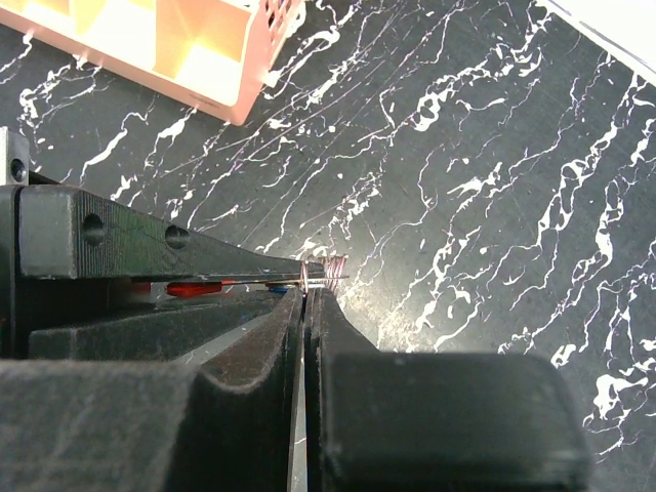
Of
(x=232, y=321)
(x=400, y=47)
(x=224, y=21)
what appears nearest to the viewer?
(x=232, y=321)

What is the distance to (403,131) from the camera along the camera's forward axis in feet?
1.316

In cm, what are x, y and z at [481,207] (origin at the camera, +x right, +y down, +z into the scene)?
(14.9, -4.1, 39.3)

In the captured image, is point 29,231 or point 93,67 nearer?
point 29,231

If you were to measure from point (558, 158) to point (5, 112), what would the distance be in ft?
1.803

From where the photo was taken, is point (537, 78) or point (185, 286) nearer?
point (185, 286)

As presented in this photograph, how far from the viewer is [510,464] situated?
2.9 centimetres

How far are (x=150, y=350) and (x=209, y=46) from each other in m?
0.369

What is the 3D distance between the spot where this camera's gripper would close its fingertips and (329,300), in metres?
0.026

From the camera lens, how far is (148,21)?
1.261 ft

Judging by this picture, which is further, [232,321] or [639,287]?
[639,287]

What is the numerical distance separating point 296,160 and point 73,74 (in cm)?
24.1

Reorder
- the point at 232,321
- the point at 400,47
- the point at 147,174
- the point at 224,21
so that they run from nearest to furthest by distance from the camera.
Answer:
the point at 232,321
the point at 224,21
the point at 147,174
the point at 400,47

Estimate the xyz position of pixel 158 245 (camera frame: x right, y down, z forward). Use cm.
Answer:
(-5.3, -0.1, 12.5)

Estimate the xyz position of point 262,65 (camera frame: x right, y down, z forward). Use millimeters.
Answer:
(-63, -176, 382)

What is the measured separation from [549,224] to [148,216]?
1.262 feet

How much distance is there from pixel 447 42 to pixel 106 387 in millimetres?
468

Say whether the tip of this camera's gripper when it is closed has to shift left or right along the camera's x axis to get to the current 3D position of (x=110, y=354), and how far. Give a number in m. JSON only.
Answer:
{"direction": "left", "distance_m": 0.050}

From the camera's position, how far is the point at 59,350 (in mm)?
93

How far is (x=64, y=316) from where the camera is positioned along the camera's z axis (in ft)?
0.358

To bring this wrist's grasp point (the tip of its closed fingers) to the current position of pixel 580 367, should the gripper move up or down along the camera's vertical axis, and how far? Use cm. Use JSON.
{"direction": "down", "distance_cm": 9.4}

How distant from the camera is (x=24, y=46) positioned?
1.313 feet

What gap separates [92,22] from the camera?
374 mm

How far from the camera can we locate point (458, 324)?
1.237 feet

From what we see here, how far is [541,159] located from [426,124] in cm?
12.1

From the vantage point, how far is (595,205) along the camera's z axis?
0.397m

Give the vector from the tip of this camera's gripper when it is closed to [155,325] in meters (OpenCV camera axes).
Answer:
(-0.045, 0.006, -0.026)
